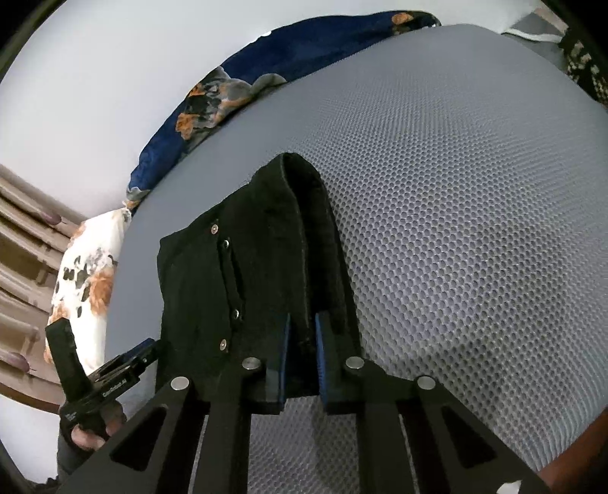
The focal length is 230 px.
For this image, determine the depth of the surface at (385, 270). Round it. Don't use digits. Sixteen centimetres.
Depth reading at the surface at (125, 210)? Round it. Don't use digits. Sixty-six centimetres.
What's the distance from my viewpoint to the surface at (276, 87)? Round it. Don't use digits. Forty centimetres.
